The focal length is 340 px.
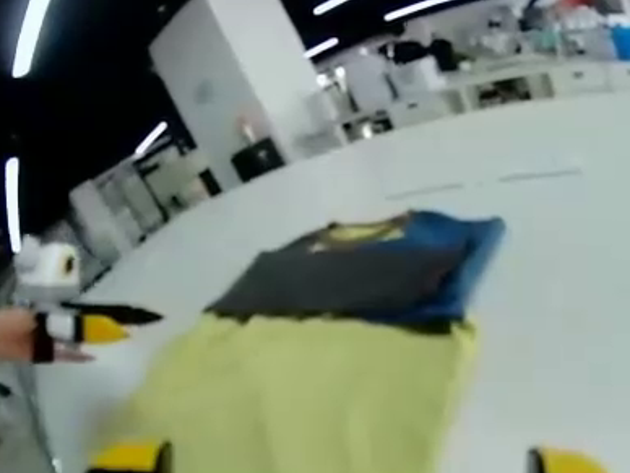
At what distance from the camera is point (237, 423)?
223 mm

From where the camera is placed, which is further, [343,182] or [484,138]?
[343,182]

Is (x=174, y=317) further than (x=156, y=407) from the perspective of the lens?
Yes

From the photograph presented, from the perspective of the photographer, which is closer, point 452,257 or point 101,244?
point 452,257

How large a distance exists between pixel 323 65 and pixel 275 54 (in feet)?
10.305

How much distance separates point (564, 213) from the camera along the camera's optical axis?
276 millimetres

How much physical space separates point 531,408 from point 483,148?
20.50 inches

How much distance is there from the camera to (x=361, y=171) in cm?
74.1

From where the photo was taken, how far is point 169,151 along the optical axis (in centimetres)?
522.8

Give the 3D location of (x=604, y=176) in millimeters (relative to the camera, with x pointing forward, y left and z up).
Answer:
(298, -342, 90)

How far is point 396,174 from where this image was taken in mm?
614

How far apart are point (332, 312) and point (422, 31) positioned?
6.729 metres

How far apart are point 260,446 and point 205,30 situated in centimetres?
323.8

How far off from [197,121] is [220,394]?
328.9cm

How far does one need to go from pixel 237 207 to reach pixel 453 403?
0.965 metres

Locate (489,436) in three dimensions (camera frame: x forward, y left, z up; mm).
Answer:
(138, -90, -101)

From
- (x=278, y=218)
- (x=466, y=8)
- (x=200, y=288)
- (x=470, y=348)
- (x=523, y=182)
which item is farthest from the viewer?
(x=466, y=8)

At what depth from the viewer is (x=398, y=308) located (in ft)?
0.828

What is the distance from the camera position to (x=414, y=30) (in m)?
5.426

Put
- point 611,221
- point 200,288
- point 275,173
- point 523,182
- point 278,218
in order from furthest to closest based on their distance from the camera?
point 275,173
point 278,218
point 200,288
point 523,182
point 611,221

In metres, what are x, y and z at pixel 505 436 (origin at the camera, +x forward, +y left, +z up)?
(0.133, -0.098, -0.100)

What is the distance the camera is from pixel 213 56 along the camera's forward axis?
265.2 cm

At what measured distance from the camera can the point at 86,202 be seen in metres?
4.881
